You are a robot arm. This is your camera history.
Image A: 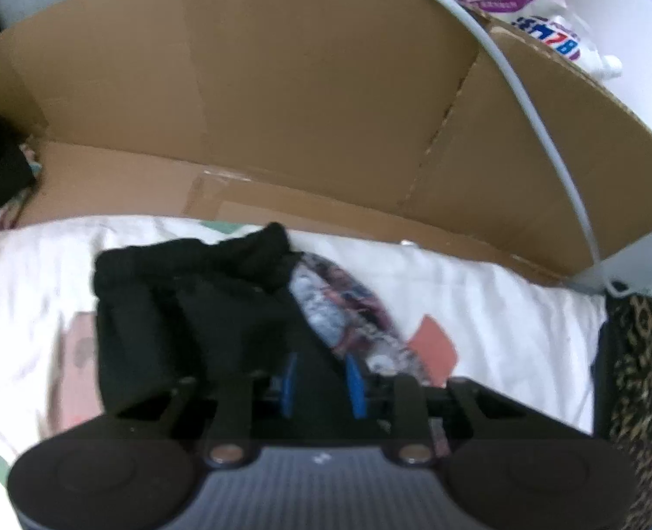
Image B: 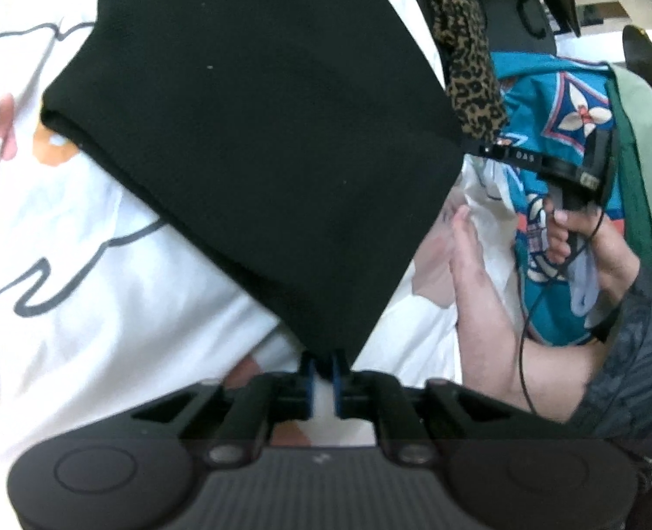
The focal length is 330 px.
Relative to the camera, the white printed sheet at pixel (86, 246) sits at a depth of 9.5 cm.
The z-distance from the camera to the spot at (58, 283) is 8.6 cm.
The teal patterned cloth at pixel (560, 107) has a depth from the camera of 41.8 cm.
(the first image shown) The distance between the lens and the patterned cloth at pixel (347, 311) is 21.1 cm.
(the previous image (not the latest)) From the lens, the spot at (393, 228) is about 29.0 cm away.
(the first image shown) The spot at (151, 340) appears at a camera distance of 16.8 cm.
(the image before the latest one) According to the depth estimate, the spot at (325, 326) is 20.5 cm from the camera.
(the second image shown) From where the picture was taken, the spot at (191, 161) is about 11.8 cm away.
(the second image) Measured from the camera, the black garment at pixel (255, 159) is 14.2 cm away.
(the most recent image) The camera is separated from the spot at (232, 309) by 14.1 cm.
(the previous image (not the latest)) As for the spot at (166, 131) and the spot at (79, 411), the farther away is the spot at (166, 131).
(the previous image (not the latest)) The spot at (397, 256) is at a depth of 26.1 cm.
